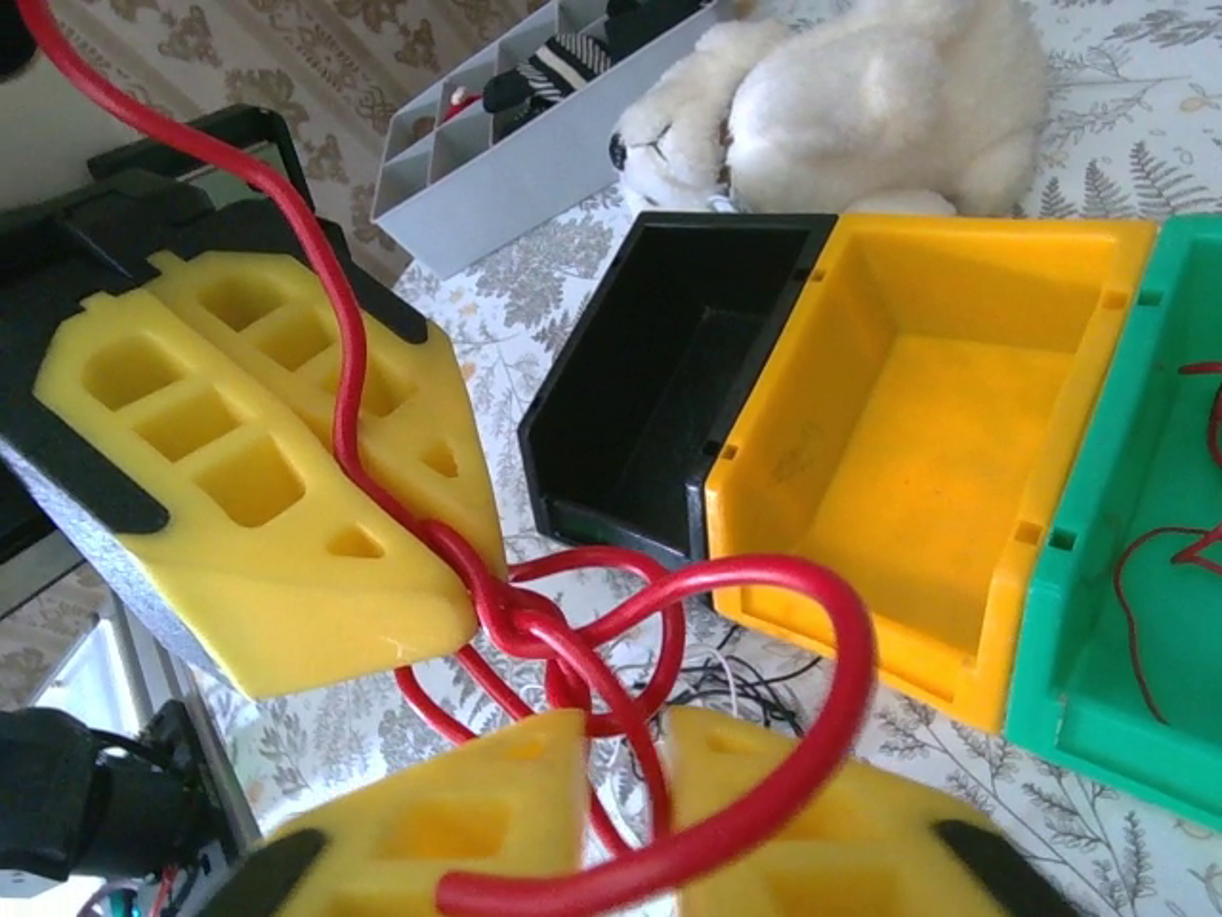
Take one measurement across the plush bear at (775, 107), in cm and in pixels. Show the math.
Actual size ≈ 21.1 cm
Edges: (629, 107), (1045, 107)
Size in the image = 1045 - 629 = 416 px
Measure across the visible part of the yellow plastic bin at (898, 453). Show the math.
Actual size ≈ 11.9 cm
Edges: (758, 379), (1066, 476)
Size in the image = √((1066 - 758)² + (476 - 379)²) = 323 px
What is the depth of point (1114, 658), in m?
0.261
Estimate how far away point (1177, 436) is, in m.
0.284
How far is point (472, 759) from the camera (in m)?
0.076
